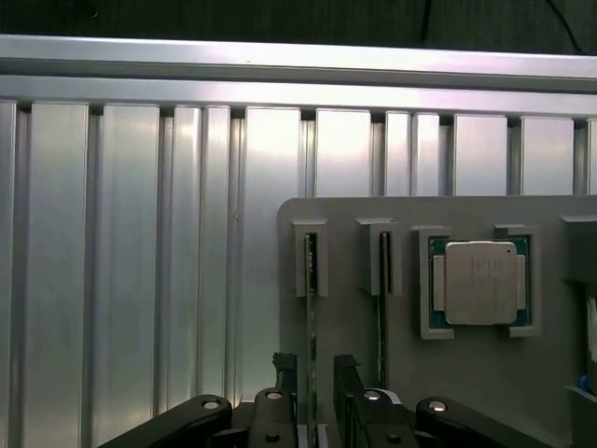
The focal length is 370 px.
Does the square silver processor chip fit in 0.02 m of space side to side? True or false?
false
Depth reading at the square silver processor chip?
0.188 m
